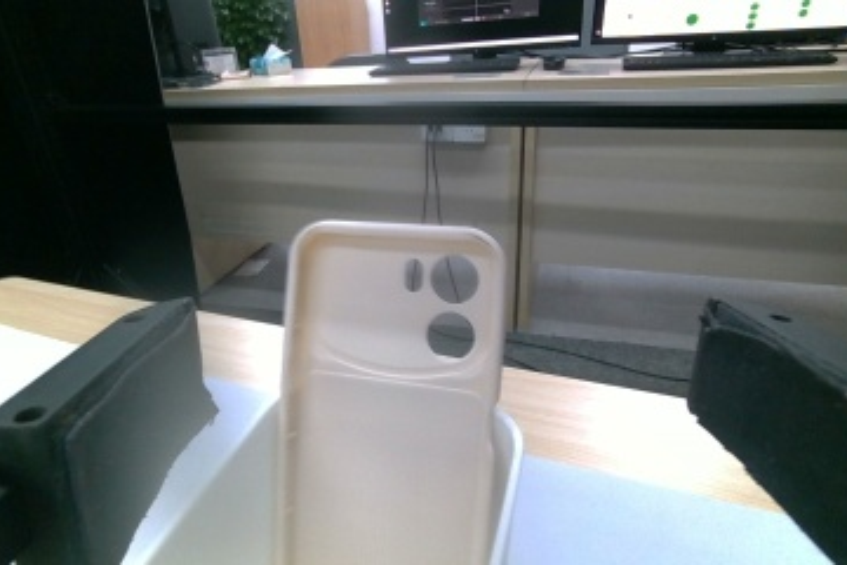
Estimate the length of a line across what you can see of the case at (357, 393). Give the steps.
Actual size ≈ 8.2 cm
Edge pixels: (283, 392), (495, 397)
Size in pixels = √((495 − 283)² + (397 − 392)²) = 212 px
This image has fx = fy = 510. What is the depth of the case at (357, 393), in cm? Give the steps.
Distance from the camera = focal length × actual size ÷ size in pixels = 510 × 8.2 ÷ 212 = 19.7 cm
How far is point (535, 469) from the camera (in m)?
0.278
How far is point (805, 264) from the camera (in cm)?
119.8
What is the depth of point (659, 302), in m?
1.498
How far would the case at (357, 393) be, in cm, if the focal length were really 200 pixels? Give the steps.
Distance from the camera = focal length × actual size ÷ size in pixels = 200 × 8.2 ÷ 212 = 7.7 cm
